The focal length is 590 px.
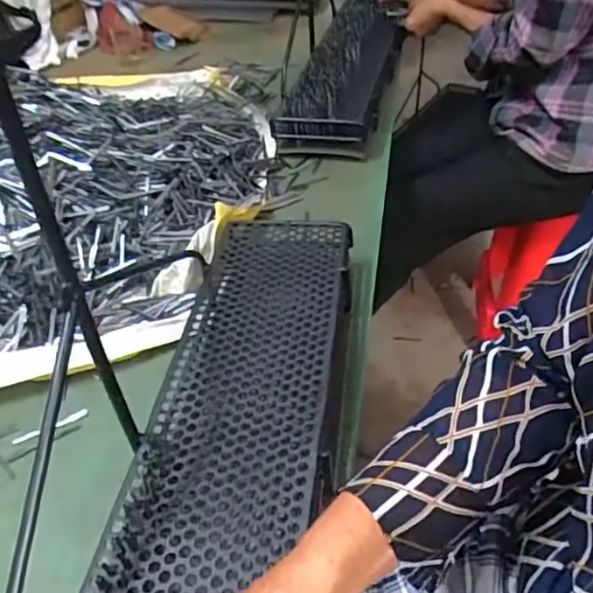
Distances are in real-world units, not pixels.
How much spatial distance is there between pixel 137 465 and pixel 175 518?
56 mm

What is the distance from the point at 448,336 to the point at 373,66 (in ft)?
2.424

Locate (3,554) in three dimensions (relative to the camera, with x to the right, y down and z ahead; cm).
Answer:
(-23.7, 20.8, 49.4)

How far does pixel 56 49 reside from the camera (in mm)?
1366

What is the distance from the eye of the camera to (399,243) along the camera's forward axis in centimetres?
104.4

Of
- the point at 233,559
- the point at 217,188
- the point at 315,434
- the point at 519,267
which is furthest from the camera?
the point at 519,267

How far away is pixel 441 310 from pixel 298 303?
3.393 feet

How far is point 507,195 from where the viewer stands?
1010mm

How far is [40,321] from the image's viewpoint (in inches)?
25.71

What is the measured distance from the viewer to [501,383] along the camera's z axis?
0.371m

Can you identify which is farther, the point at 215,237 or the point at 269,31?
the point at 269,31

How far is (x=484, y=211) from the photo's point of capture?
3.390 feet

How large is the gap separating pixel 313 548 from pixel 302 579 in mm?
16

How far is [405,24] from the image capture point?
1.148 meters

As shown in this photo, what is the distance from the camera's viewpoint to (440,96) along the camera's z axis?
249.0cm

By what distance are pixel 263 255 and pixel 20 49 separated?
1057 millimetres

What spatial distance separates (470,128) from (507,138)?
10.9 centimetres

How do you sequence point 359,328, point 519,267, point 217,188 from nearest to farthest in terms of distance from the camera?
1. point 359,328
2. point 217,188
3. point 519,267

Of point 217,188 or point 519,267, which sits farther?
point 519,267

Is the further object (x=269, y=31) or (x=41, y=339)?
(x=269, y=31)

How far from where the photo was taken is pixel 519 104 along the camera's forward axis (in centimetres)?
106.0

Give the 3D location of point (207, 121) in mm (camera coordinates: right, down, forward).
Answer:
(-148, -294, 978)

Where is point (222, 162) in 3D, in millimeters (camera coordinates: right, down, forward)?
(-110, -202, 876)
